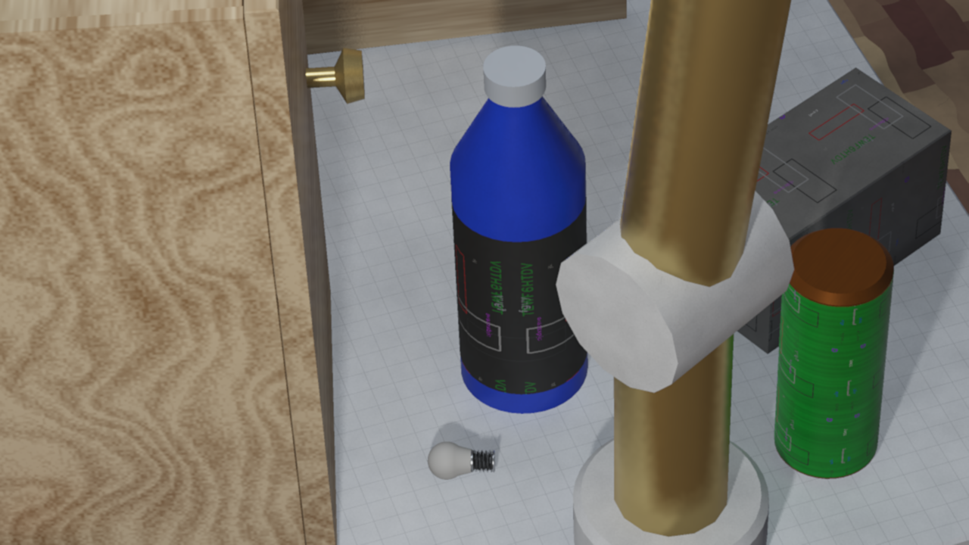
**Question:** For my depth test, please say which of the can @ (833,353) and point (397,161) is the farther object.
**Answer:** point (397,161)

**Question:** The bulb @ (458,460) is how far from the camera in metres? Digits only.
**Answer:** 1.49

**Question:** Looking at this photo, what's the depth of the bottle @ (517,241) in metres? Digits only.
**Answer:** 1.44

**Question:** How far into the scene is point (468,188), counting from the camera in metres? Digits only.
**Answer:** 1.44

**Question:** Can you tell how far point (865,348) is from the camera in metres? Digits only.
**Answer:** 1.43

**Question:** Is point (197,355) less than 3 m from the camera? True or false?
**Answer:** True.

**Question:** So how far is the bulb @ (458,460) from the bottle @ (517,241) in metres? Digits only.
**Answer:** 0.12

